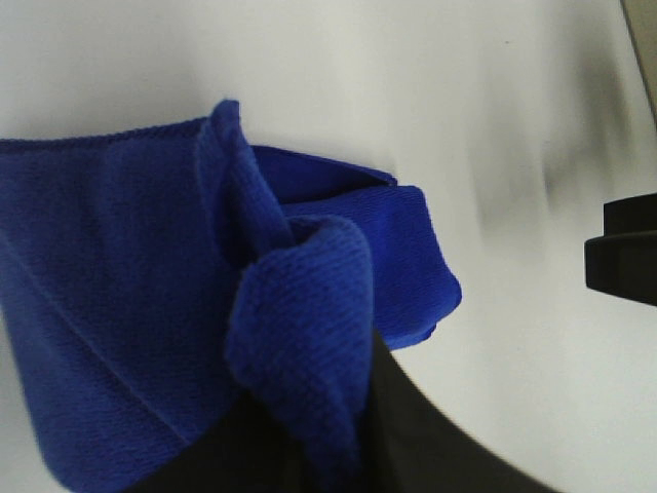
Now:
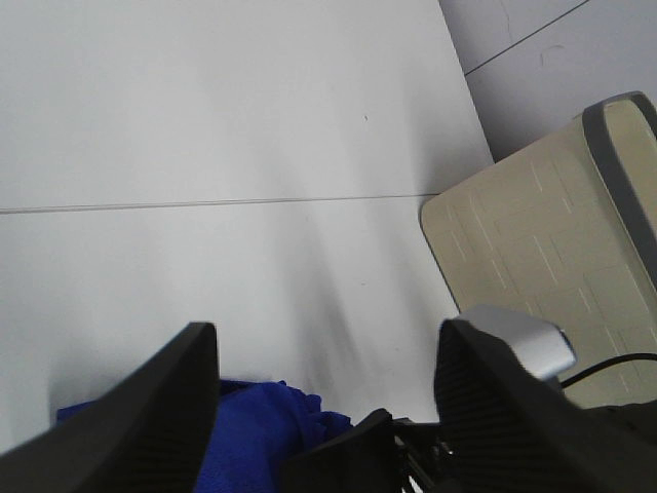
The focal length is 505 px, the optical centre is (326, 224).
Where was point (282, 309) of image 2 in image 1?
[379, 61]
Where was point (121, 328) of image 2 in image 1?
[129, 54]
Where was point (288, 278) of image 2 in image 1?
[392, 16]
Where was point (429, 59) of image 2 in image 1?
out of view
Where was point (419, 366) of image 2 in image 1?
[579, 167]
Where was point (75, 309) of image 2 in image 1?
[55, 17]
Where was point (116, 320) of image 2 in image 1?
[120, 43]
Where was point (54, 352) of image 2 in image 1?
[28, 76]
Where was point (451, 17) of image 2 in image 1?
out of view
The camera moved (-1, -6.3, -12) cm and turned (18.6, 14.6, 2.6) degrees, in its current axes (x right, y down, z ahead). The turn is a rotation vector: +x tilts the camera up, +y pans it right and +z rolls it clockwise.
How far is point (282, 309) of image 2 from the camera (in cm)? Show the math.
Same point in image 1: (379, 61)
Lens distortion: small
Corrected for the turn = (379, 61) rotated by (-18.6, -14.6, -2.6) degrees = (246, 231)
Disparity in y = 231 - 309 = -78 px
Pixels from centre = 231 - 224 = 7 px
Depth = (focal length * move down - pixels from centre * move ahead) / disparity = (505 * (-6.3) - 7 * (-12)) / (-78) = (-3181.5 - (-84)) / (-78) = -3097.5 / (-78) = 39.7 cm
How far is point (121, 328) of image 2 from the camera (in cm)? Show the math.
Same point in image 1: (129, 54)
Lens distortion: small
Corrected for the turn = (129, 54) rotated by (-18.6, -14.6, -2.6) degrees = (-28, 226)
Disparity in x = -28 - 121 = -149 px
Pixels from centre = -28 - 326 = -354 px
Depth = (focal length * move right - pixels from centre * move ahead) / disparity = (505 * (-1) - (-354) * (-12)) / (-149) = (-505 - 4248) / (-149) = -4753 / (-149) = 31.9 cm
